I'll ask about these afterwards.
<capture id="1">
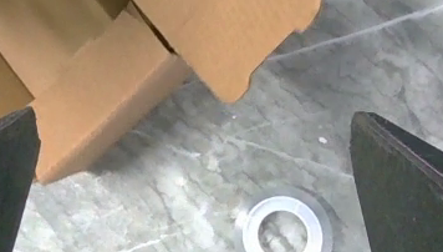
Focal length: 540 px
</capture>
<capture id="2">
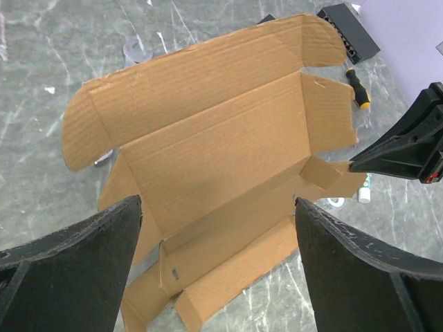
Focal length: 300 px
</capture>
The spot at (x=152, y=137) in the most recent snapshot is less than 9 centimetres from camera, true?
no
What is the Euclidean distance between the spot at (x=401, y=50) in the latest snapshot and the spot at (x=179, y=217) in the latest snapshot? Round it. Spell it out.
eighty-three centimetres
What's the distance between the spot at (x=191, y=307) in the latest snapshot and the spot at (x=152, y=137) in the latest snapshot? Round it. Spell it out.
twenty-three centimetres
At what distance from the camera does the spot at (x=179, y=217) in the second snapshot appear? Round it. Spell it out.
twenty-six centimetres
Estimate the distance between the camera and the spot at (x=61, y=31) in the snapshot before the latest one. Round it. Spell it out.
thirty-one centimetres
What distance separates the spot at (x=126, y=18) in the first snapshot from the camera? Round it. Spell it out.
twenty-five centimetres
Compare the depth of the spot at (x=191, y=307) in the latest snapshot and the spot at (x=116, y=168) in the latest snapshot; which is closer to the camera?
the spot at (x=116, y=168) in the latest snapshot
